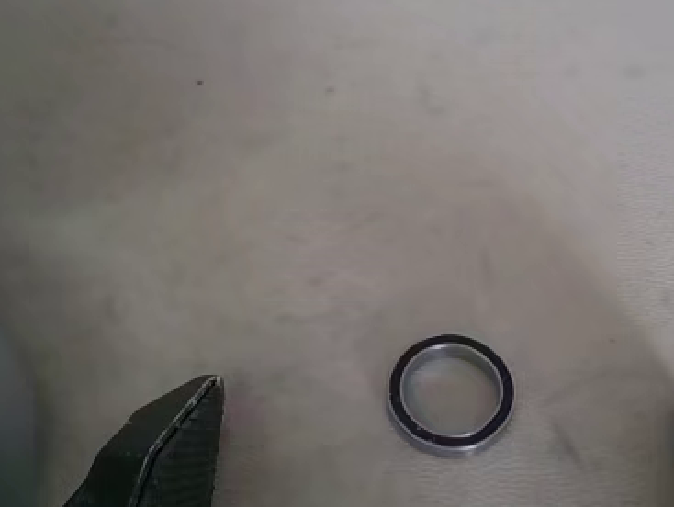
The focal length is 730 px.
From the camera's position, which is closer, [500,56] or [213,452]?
[213,452]

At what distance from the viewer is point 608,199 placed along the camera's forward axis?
0.134 meters

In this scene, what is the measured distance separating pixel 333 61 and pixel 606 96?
6.0 cm

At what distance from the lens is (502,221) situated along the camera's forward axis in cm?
13.2

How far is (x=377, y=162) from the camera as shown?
144 mm

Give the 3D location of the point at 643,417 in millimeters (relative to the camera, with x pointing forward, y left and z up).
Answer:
(107, -47, -25)

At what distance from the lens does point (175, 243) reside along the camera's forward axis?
5.22 inches

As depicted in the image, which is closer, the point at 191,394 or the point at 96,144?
the point at 191,394

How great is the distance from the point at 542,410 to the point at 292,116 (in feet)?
0.262

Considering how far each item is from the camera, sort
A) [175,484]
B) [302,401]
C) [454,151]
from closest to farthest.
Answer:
[175,484]
[302,401]
[454,151]

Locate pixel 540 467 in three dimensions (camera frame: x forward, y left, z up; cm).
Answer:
(10.2, -3.0, -3.1)

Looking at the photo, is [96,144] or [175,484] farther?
[96,144]

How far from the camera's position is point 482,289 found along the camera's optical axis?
0.123 meters

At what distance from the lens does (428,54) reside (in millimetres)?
164

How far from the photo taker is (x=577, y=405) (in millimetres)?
108

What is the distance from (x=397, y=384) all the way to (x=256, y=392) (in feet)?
0.072

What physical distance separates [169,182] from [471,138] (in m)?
0.060

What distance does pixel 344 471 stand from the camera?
10.3cm

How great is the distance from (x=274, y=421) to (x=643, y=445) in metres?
0.055

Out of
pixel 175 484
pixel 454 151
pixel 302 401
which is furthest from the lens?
pixel 454 151

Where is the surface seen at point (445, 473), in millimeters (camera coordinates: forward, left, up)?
(103, -16, -32)

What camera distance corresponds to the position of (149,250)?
5.20 inches

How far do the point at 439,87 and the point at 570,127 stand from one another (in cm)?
2.9
